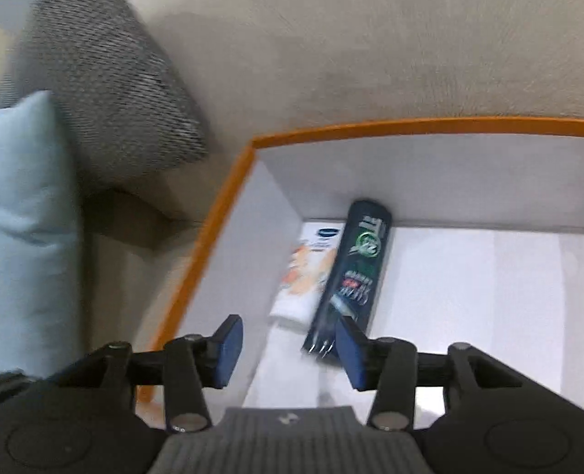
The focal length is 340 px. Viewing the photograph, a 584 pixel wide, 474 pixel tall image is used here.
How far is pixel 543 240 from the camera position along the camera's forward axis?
0.215 metres

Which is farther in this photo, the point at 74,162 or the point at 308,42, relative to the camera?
the point at 74,162

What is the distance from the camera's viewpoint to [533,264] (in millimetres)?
212

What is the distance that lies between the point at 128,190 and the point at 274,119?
1.021ft

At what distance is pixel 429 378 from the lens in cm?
8.2

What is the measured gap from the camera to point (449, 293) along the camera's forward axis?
0.232m

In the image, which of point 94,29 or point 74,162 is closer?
point 94,29

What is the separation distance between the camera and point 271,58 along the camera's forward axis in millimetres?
256

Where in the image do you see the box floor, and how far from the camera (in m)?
(503, 300), 0.210 m

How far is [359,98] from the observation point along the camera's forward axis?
25.0cm

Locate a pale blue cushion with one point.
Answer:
(8, 227)

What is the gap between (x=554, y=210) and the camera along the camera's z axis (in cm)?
20.6

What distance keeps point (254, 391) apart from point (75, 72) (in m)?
0.344

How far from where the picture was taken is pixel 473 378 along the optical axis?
0.219 feet

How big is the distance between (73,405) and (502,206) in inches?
10.96

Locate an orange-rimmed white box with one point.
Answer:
(434, 126)

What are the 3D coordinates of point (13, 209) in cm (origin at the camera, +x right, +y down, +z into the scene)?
(-26.3, -2.8, 24.1)

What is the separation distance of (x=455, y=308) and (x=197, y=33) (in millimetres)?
317

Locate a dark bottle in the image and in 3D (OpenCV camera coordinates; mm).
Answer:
(354,273), at (46, 27, 247)

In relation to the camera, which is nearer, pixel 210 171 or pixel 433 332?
pixel 433 332

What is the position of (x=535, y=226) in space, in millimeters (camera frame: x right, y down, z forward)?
(198, -9, 226)

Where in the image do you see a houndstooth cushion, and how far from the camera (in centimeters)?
[109,85], 27.1 centimeters
